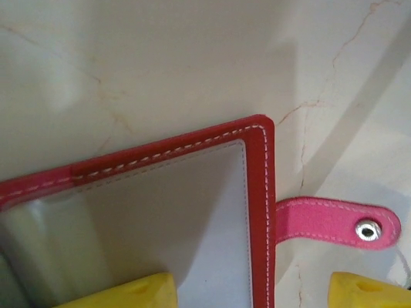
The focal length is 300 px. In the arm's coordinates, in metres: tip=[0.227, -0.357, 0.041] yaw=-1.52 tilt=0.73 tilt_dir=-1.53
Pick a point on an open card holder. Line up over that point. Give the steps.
Open card holder: pixel (193, 192)
Where the gripper would land: (219, 260)
Error right in the picture ≈ -0.008 m
Error up in the picture ≈ 0.029 m
Picture right, in the arm's axes = (cos(yaw), sin(yaw)) = (cos(-1.52), sin(-1.52)) = (0.051, -0.999)
Picture up, in the arm's axes = (-sin(yaw), cos(yaw)) = (0.999, 0.051)
Move = error right × picture right + error up × picture up = -0.008 × (0.051, -0.999) + 0.029 × (0.999, 0.051) = (0.029, 0.009) m
New position = tip + move = (0.227, -0.357) + (0.029, 0.009) = (0.256, -0.348) m
Length of the move = √(0.029² + 0.009²) = 0.030 m
Lined up before moving (within 0.02 m)? 0.030 ≥ 0.02, so no
